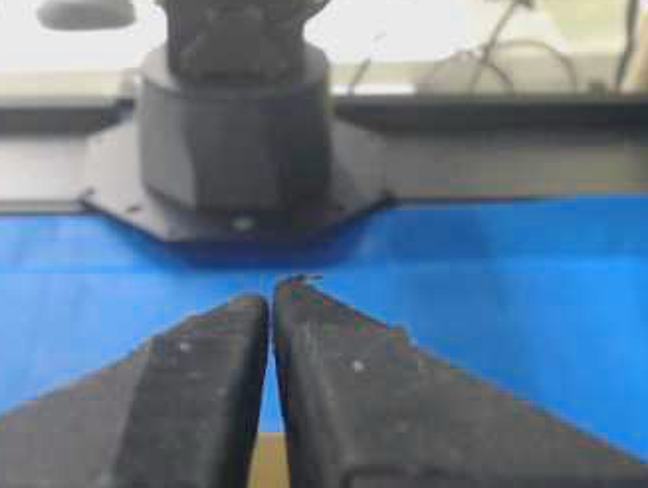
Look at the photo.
Distance of the spot at 575,24 from the lens? In cm, please. No need to be exact. Answer: 125 centimetres from the camera.
Give me the depth of the spot at 492,30. In cm, please. No need to be exact. Answer: The camera is 120 centimetres from the spot at 492,30.
Find the distance between the spot at 468,34 and the spot at 583,10. In cm, please. No need to be exact. Answer: Best guess: 15 centimetres.
which is deeper the spot at 171,244 or the spot at 399,64 Answer: The spot at 399,64 is further away.
what is distance of the spot at 468,34 to the camera
In cm, please. No need to be exact. Answer: The camera is 119 centimetres from the spot at 468,34.
Estimate the true distance between the spot at 575,24 and the spot at 171,244. In cm, please. No need to be exact. Answer: Just about 67 centimetres.
Give the depth of the spot at 583,10 relative to the camera. In cm, please. No need to be exact. Answer: Close to 128 centimetres.
